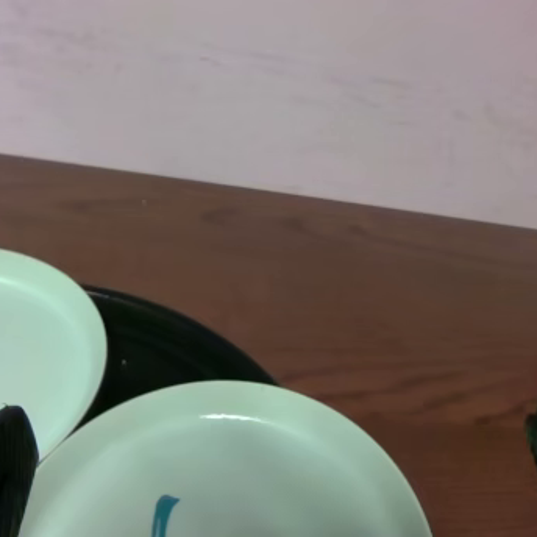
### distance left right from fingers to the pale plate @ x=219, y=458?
2.7 centimetres to the left, approximately.

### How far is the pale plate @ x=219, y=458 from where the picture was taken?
The depth is 26.4 centimetres.

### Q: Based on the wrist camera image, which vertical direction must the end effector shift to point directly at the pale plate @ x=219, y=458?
Down from the camera's view.

